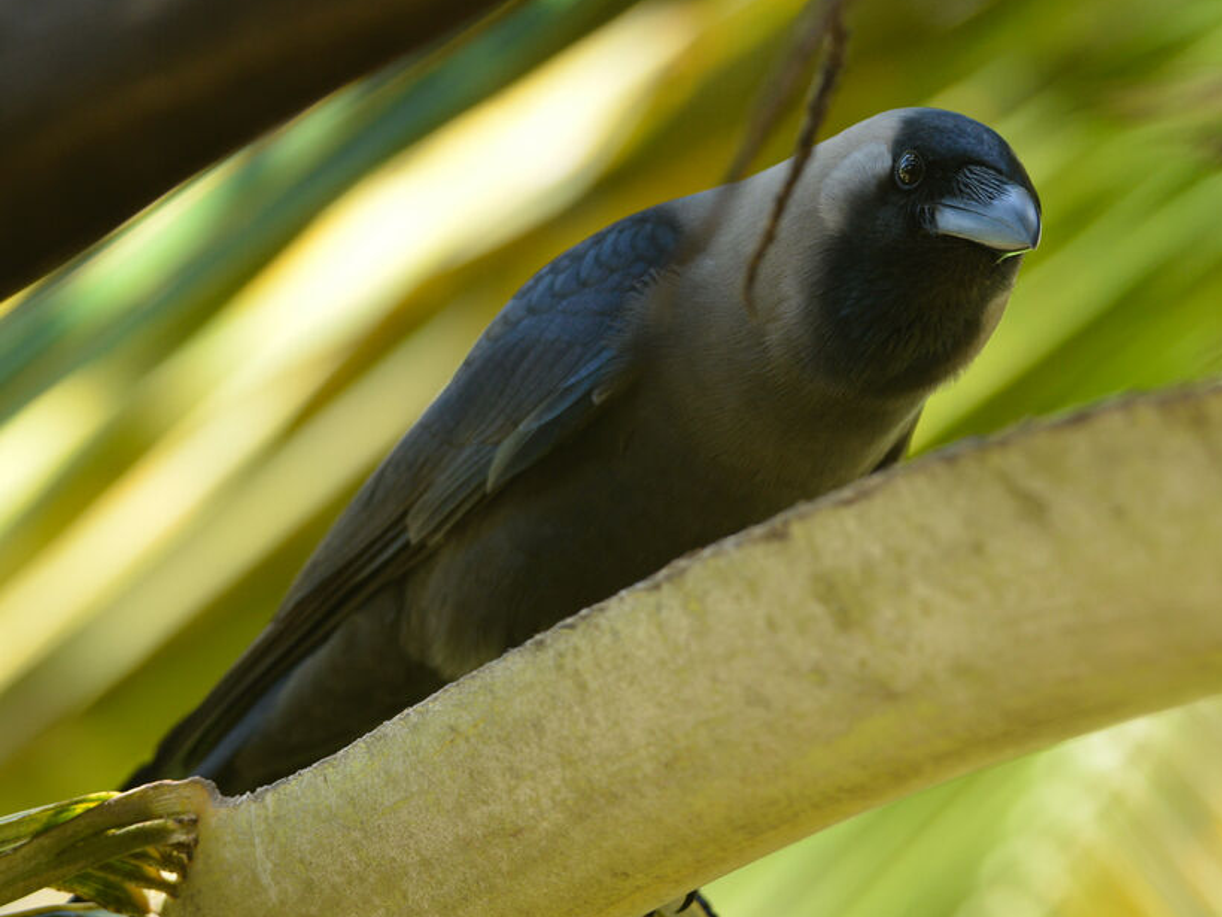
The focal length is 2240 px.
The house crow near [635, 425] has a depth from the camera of 686 mm.
